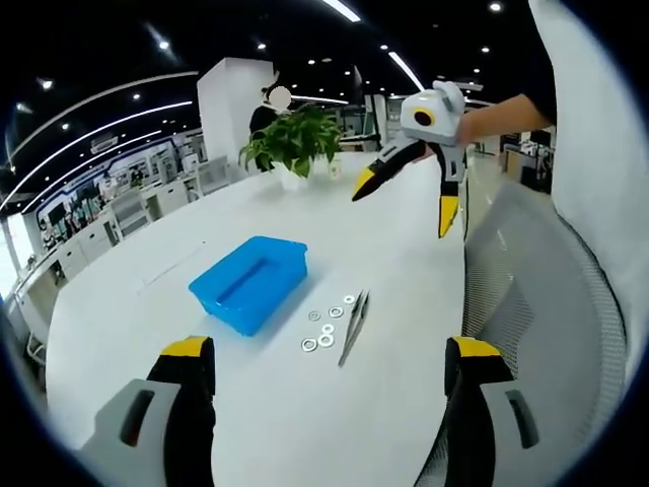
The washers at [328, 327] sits 257 mm from the camera.
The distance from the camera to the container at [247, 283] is 343 mm.
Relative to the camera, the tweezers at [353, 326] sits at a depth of 254 mm.
